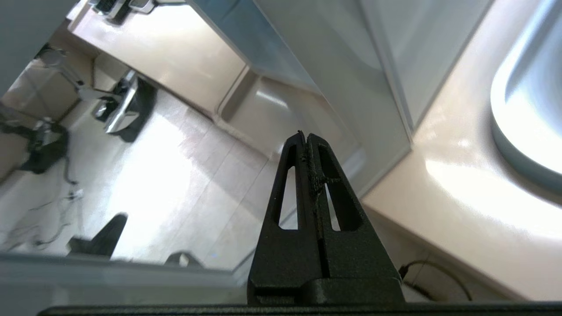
Q1. Which is nearer in depth, pixel 418,111 or pixel 539,137?
A1. That's pixel 539,137.

Q2. From pixel 549,282, how far is pixel 218,67?
A2. The distance is about 0.764 m.

Q3. Looking at this photo, what's the depth of pixel 440,20?
A3. 0.374 m.

Q4. How far off is pixel 549,282 from whoever took this picture?
A4. Estimated at 0.305 m.

Q5. Of pixel 483,81 and pixel 218,67, which one is farther from the camera?
A5. Pixel 218,67 is the more distant one.

Q6. Where along the depth axis is pixel 404,169, counting from the camera?
A6. About 0.426 m.

Q7. Give an estimate of the distance between pixel 418,111 and pixel 404,169.
A7. About 0.088 m.

